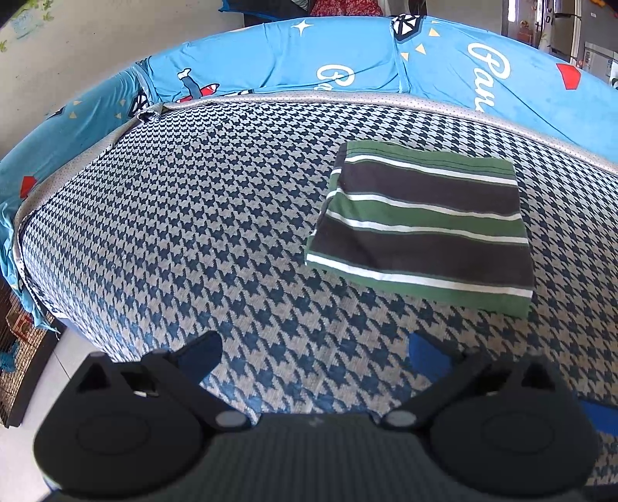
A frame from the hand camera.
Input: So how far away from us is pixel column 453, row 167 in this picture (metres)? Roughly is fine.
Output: about 0.26 m
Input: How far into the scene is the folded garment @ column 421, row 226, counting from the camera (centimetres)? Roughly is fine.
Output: about 24 cm
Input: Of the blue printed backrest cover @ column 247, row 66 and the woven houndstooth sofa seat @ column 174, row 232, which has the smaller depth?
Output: the woven houndstooth sofa seat
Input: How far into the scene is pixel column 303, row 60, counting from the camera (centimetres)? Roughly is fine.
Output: about 48 cm
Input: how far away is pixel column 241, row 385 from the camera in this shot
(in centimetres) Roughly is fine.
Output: about 20 cm
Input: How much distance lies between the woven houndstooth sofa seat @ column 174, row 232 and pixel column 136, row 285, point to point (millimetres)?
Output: about 79 mm
